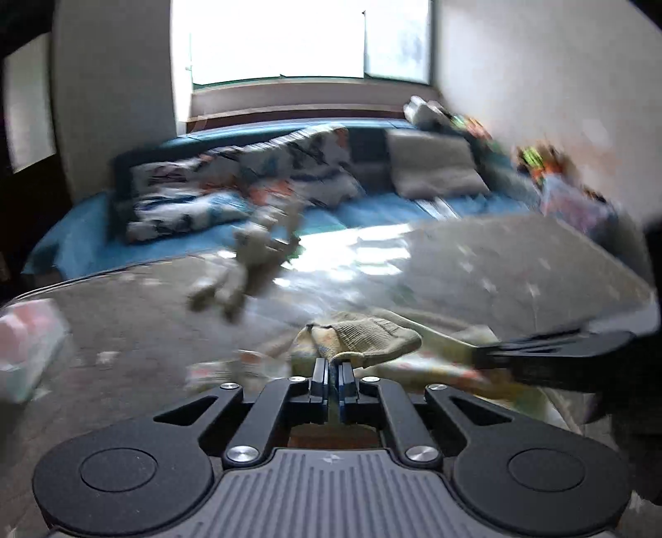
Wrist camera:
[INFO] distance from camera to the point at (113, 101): 113.7 cm
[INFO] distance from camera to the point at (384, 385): 10.2 cm
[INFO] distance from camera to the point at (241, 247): 36.8 cm
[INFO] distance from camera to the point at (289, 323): 31.0 cm
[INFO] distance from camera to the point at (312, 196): 145.3 cm
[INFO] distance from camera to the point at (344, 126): 156.0 cm
